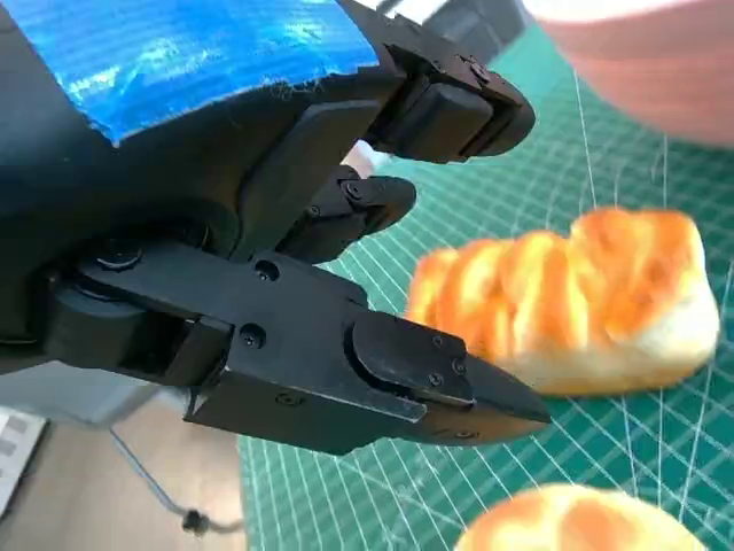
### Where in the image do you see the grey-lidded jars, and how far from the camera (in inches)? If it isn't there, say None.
None

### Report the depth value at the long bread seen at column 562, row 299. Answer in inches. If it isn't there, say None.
5.6

